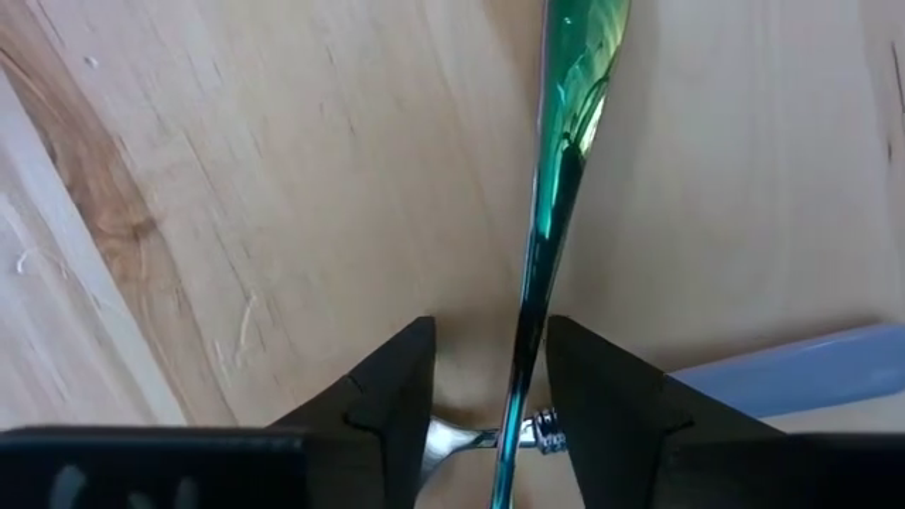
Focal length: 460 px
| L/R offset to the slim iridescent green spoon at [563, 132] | 1.2 centimeters right. |
